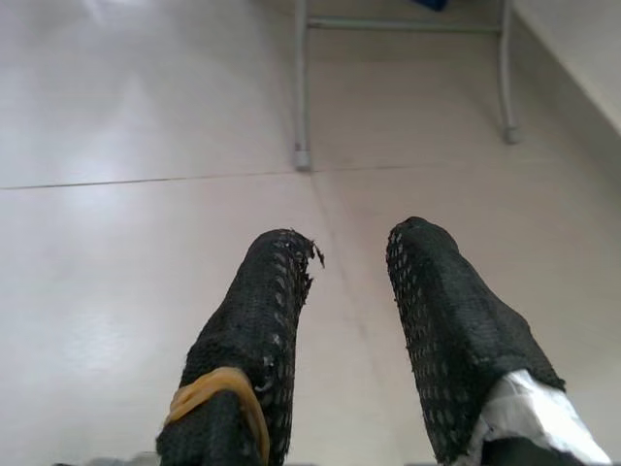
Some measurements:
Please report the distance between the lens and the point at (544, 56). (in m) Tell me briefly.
The camera sees the point at (544, 56) at a depth of 0.996 m.
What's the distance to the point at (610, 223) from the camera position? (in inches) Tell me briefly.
The point at (610, 223) is at a depth of 31.5 in.
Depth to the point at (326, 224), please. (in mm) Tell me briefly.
The point at (326, 224) has a depth from the camera of 633 mm.
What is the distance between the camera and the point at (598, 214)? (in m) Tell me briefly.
The camera sees the point at (598, 214) at a depth of 0.806 m.
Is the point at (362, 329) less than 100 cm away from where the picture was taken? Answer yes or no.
Yes.
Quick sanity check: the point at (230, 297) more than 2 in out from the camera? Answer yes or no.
Yes.
